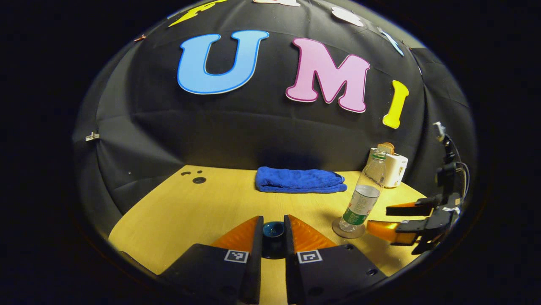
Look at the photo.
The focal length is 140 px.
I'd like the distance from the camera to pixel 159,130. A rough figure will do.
43 cm
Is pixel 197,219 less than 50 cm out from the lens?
yes
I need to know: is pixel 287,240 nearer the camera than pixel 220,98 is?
yes
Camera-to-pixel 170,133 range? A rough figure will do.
46 cm
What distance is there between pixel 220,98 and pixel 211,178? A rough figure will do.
35 cm
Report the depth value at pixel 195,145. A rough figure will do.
52 cm
